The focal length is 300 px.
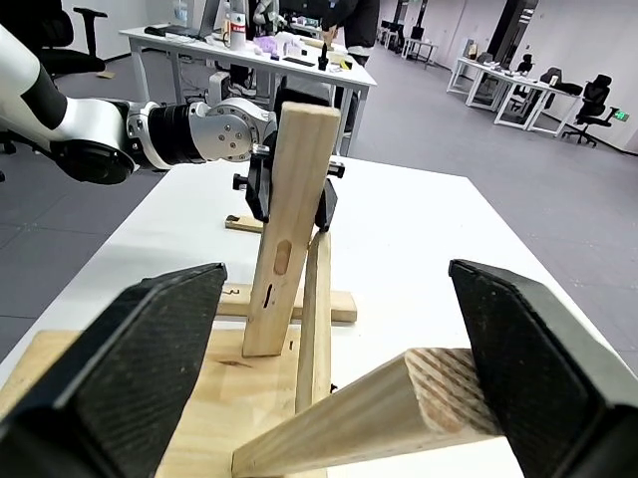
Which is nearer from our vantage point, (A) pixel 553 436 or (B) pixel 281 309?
(A) pixel 553 436

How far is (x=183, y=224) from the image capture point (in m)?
0.454

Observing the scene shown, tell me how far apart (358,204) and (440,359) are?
525 millimetres

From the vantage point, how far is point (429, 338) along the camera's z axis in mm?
368

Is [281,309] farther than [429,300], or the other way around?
[429,300]

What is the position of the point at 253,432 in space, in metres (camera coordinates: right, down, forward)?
(-0.062, 0.144, 0.243)

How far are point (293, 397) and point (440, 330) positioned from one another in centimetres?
20.6

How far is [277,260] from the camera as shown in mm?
242

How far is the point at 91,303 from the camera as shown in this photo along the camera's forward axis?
326 millimetres

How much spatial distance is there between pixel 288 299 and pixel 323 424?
15.5 cm

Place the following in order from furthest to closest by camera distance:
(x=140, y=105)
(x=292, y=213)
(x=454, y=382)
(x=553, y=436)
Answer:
1. (x=140, y=105)
2. (x=292, y=213)
3. (x=454, y=382)
4. (x=553, y=436)

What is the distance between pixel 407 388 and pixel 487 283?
0.109 feet

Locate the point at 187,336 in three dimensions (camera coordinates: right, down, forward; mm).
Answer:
(-37, 21, 78)

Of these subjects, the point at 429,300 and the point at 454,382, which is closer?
the point at 454,382

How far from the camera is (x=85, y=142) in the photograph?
0.962 ft

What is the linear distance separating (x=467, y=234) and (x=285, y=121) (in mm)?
477

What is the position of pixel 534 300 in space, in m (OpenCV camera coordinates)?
(0.043, 0.010, 0.064)

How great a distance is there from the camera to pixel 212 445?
235 millimetres

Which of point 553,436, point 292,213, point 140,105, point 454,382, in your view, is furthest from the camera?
point 140,105

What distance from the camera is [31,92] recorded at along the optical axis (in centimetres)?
26.2

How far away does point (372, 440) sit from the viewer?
0.087 m

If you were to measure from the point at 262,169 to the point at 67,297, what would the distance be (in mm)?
276

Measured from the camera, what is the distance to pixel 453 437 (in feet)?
0.231
